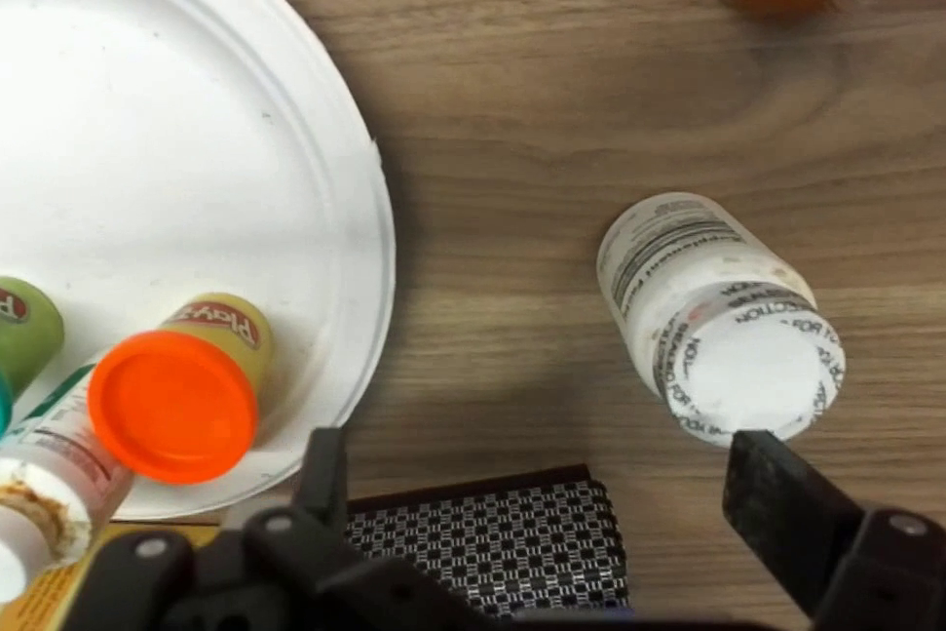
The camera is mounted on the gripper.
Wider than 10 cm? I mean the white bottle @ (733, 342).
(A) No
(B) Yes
A
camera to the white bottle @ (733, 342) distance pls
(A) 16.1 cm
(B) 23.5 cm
A
